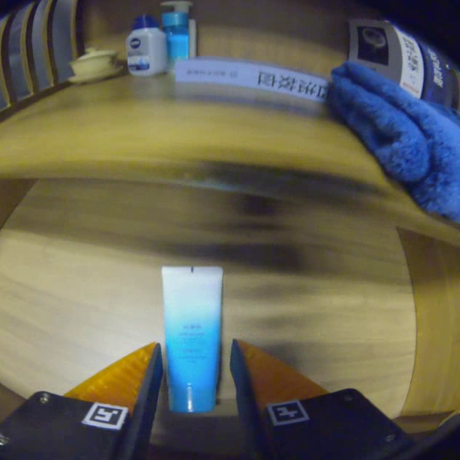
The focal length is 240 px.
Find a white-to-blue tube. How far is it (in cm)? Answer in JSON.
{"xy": [192, 336], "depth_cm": 13.0}
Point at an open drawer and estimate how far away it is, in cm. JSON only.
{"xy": [54, 298], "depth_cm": 16.4}
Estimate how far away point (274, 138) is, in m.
0.11
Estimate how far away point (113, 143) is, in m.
0.11
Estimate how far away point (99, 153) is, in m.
0.10
